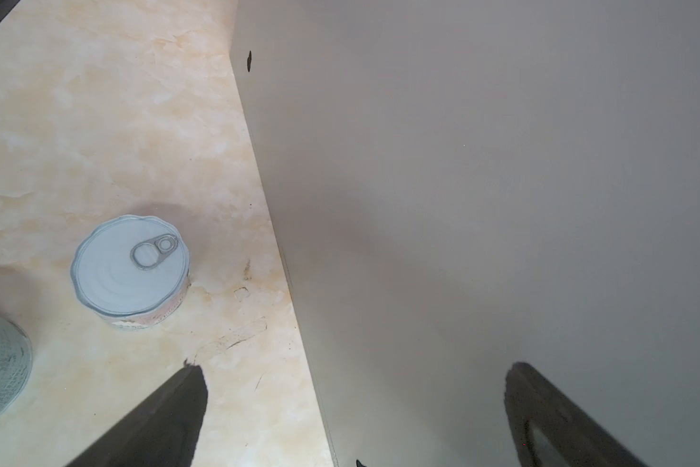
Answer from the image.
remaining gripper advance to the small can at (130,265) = 13 cm
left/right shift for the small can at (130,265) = 16 cm left
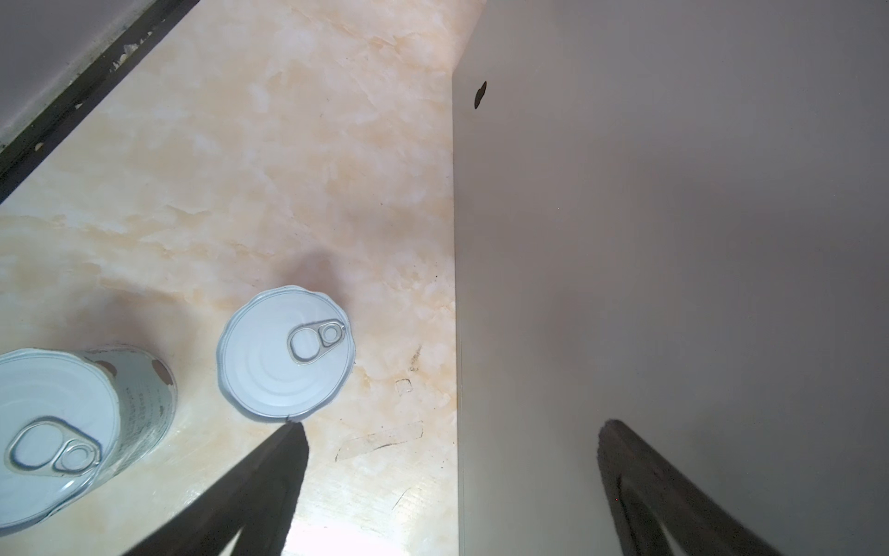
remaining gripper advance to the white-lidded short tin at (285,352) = 8 cm
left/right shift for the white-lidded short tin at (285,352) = 10 cm left
